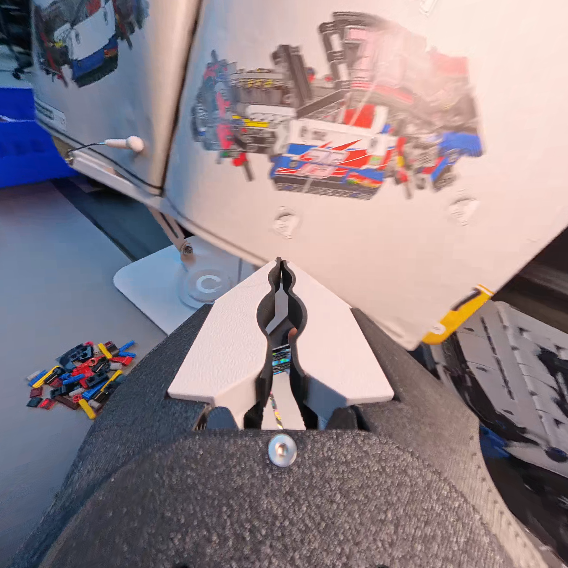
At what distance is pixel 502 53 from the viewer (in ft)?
0.359

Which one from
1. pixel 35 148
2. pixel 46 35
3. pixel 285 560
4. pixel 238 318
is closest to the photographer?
pixel 285 560

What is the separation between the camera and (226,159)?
0.492 feet

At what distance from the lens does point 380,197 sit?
136 mm

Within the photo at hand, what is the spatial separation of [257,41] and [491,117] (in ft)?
0.414

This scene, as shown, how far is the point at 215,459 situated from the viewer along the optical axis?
0.157 ft

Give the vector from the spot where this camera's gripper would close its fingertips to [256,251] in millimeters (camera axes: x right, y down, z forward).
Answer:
(-18, -7, 8)

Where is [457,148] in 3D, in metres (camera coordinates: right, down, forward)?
(0.090, -0.070, 0.123)

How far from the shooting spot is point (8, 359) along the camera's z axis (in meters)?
0.240

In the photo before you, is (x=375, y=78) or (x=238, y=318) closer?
(x=238, y=318)

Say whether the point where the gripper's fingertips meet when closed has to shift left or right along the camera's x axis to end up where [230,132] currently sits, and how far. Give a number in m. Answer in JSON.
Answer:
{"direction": "left", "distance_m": 0.033}

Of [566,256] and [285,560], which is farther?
[566,256]

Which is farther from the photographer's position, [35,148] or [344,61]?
[35,148]

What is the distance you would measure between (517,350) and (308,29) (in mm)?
240

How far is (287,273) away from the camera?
0.122 metres

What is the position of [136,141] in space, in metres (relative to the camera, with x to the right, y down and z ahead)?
(-0.104, -0.100, 0.168)

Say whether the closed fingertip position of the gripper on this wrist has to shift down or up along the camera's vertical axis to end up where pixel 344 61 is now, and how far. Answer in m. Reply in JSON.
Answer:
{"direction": "up", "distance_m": 0.100}

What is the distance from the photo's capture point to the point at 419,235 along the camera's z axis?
0.137m

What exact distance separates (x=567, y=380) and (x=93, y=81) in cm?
39.7

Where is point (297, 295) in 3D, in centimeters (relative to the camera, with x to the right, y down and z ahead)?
(0.6, 0.5, 10.3)

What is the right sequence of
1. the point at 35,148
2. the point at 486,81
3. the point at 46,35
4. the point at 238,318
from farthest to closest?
the point at 35,148 → the point at 46,35 → the point at 486,81 → the point at 238,318

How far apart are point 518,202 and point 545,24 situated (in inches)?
2.89

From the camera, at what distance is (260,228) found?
0.156 meters

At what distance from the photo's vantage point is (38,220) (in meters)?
0.384

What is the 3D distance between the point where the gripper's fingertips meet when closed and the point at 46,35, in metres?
0.279

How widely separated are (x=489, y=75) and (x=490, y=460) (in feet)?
0.968

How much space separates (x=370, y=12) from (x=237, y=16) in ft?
0.228
